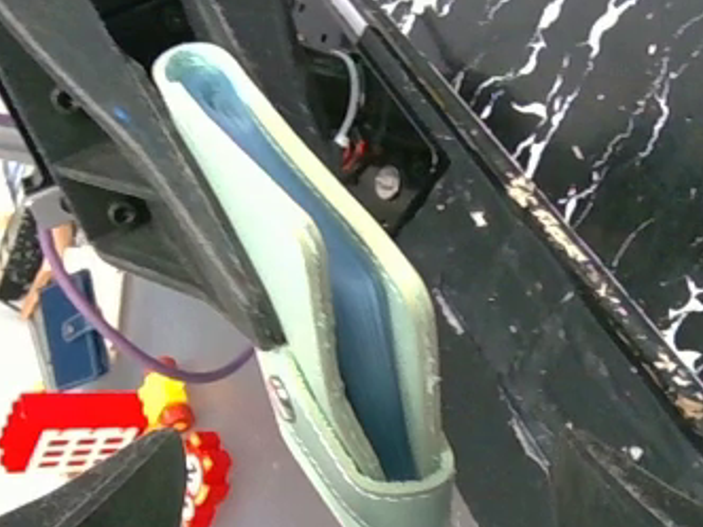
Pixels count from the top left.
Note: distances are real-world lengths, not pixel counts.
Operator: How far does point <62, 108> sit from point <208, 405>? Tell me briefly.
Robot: ~19.1 inches
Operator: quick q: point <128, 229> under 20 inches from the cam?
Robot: Yes
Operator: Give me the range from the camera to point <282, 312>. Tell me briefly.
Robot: Point <282, 312> sits about 5.4 inches away.
